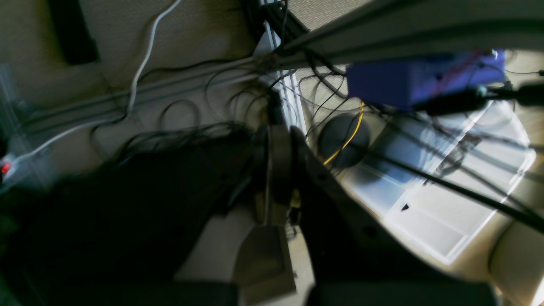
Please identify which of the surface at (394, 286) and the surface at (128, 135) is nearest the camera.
surface at (394, 286)
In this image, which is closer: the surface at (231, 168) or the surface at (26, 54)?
surface at (231, 168)
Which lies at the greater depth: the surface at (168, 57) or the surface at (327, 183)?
surface at (168, 57)
